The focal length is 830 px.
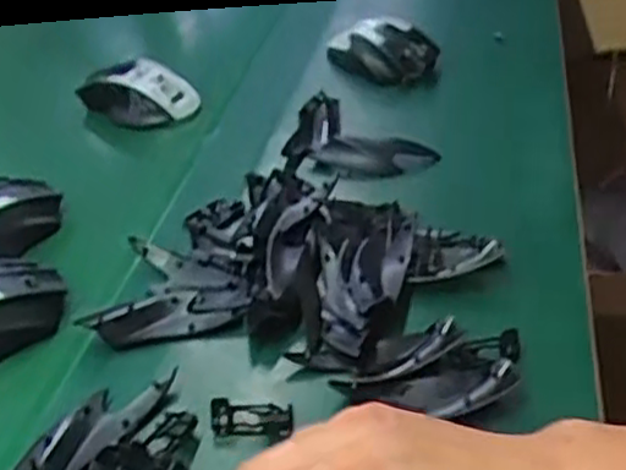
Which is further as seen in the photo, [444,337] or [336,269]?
[336,269]

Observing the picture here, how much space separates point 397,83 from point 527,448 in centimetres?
45.2

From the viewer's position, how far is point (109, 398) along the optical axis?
1.497 ft

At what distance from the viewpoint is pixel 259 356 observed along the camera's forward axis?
48.2cm

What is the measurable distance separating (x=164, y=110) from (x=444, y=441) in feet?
1.487

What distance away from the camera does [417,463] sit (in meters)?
0.317

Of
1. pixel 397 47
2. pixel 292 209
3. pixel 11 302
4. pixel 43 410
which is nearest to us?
pixel 43 410

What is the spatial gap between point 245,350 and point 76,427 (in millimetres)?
103

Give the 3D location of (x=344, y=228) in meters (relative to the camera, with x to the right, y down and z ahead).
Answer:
(0.021, -0.005, 0.556)

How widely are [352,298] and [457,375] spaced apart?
0.261 ft

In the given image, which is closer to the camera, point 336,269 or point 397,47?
point 336,269

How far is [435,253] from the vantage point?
1.746 ft

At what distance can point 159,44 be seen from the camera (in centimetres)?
145.1

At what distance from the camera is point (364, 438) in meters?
0.321

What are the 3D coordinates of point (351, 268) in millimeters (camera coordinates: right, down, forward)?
(24, 21, 508)

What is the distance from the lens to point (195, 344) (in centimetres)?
49.2

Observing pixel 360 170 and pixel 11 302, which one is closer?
pixel 11 302

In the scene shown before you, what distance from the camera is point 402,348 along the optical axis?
1.571 ft

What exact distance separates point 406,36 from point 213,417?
412mm

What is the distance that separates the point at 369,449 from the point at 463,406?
134 millimetres

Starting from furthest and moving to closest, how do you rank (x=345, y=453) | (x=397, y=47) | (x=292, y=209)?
1. (x=397, y=47)
2. (x=292, y=209)
3. (x=345, y=453)

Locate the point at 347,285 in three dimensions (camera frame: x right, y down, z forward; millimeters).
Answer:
(21, 31, 506)

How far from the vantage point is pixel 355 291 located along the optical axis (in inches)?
19.62
